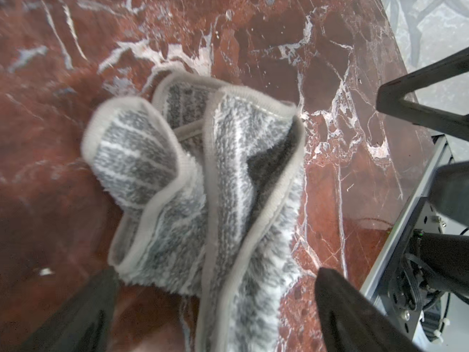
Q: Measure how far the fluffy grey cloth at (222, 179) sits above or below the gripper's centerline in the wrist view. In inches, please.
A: Estimate: 0.9 inches up.
